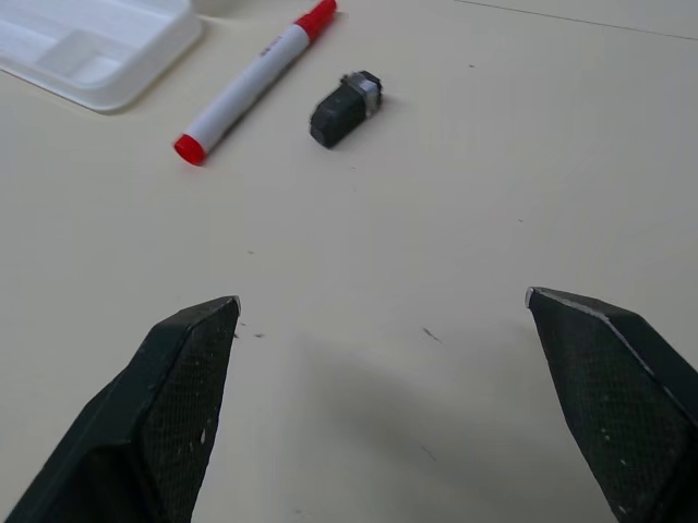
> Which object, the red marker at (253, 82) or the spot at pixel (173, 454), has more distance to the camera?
The red marker at (253, 82)
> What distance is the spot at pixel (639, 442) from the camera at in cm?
6.4cm
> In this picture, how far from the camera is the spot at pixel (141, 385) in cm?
6.2cm
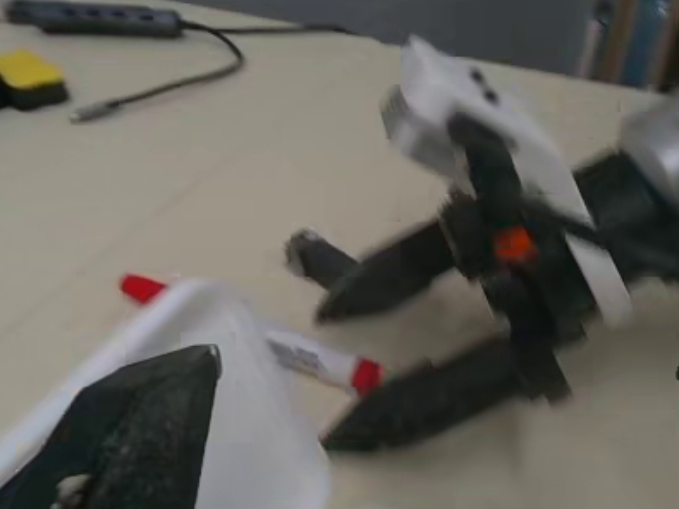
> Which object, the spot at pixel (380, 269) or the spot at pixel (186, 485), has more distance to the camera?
The spot at pixel (380, 269)
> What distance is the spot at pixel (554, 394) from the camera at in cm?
21.8cm
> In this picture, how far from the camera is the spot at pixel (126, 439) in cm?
7.1cm
